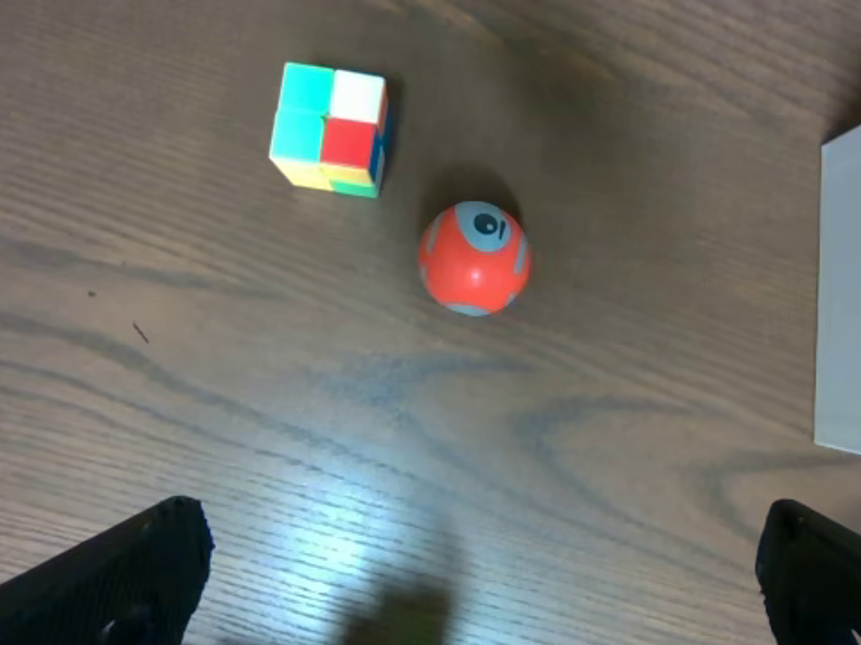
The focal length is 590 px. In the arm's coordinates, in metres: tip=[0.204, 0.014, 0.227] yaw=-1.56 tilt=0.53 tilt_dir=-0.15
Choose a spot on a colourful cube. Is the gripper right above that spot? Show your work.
Colourful cube: pixel (329, 135)
Spot straight below the gripper: (433, 412)
Gap right in the picture ≈ -0.054 m
Gap up in the picture ≈ 0.140 m
Picture right, in the arm's axes = (cos(yaw), sin(yaw)) = (cos(-1.56), sin(-1.56)) = (0.011, -1.000)
Picture up, in the arm's axes = (-sin(yaw), cos(yaw)) = (1.000, 0.011)
Move = gap right · picture right + gap up · picture up = -0.054 · (0.011, -1.000) + 0.140 · (1.000, 0.011) = (0.139, 0.056) m
Target = tip + move = (0.204, 0.014) + (0.139, 0.056) = (0.343, 0.070) m
Distance to move = √(0.139² + 0.056²) = 0.150 m
Lined up (within 0.02 m)? 0.150 ≥ 0.02, so no
